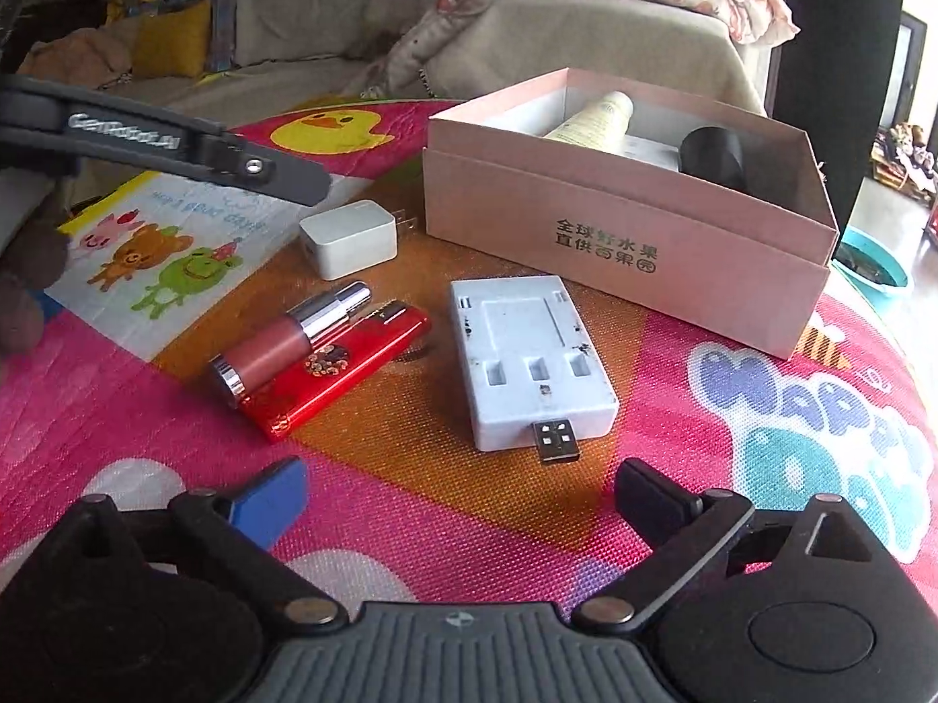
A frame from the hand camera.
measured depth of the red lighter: 7 in.
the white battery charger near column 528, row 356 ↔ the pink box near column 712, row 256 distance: 4 in.
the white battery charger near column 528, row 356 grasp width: 2 in.
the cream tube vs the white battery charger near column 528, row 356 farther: The cream tube.
